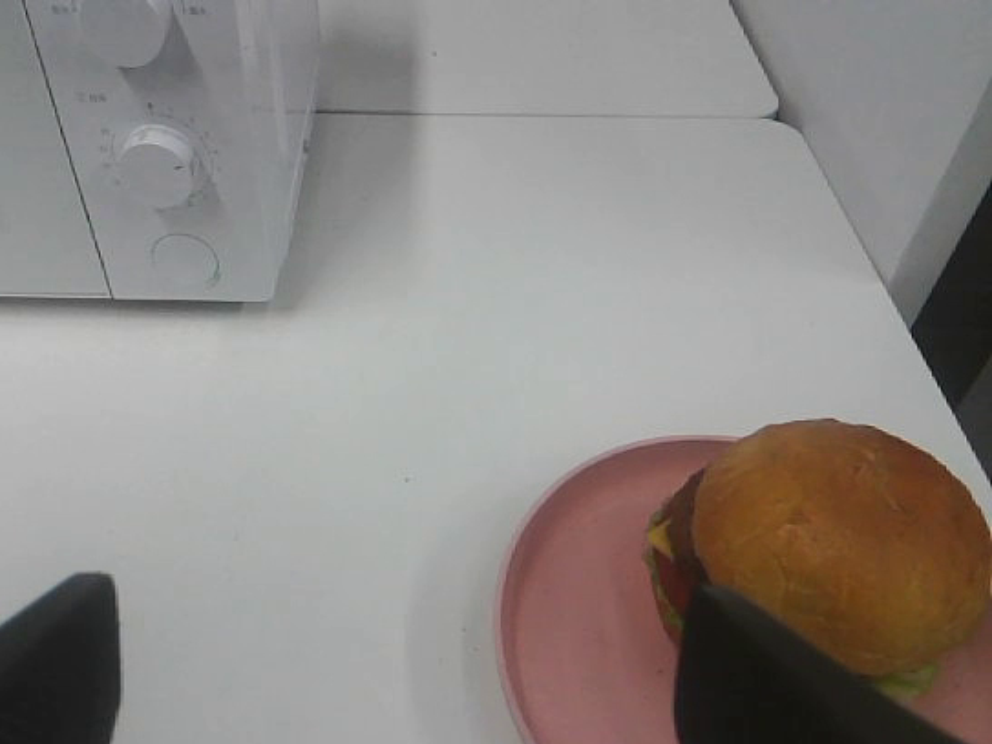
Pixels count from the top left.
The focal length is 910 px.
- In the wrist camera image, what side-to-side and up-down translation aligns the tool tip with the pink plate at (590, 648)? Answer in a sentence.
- Pointing the fingers straight at the pink plate at (590, 648) calls for a shift of 7.7 cm right and 14.8 cm down.
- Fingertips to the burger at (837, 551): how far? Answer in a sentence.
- Measured at the fingertips, my distance to the burger at (837, 551) is 23.0 cm.
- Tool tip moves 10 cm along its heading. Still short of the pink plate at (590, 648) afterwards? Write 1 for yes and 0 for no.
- 1
